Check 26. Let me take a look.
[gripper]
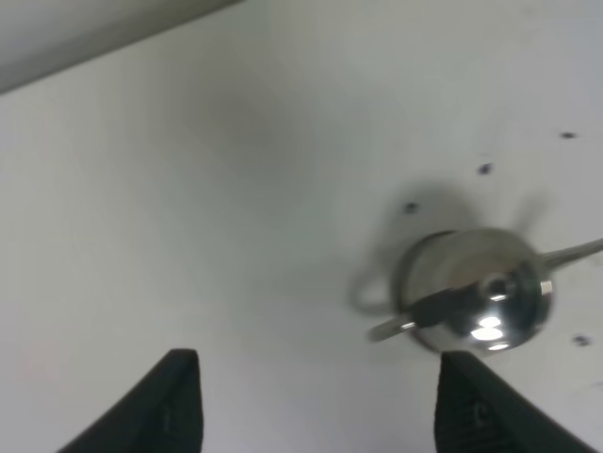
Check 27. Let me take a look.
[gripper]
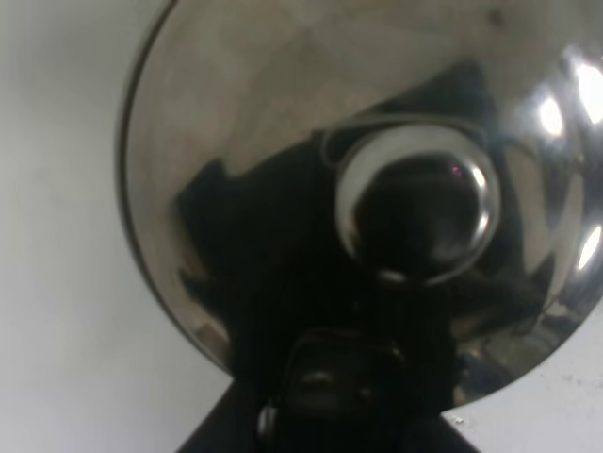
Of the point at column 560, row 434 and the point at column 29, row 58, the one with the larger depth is the point at column 560, row 434.
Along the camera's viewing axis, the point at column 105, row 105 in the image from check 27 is 18.6 cm out.
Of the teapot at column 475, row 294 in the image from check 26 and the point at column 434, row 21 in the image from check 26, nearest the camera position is the teapot at column 475, row 294 in the image from check 26.
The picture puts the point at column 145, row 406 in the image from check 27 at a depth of 21.3 cm.
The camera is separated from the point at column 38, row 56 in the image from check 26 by 48.8 cm.
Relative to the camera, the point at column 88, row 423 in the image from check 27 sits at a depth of 21.5 cm.
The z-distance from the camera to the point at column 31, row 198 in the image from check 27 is 19.4 cm.
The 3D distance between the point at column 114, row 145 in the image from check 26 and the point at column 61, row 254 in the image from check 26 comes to 9.3 cm.
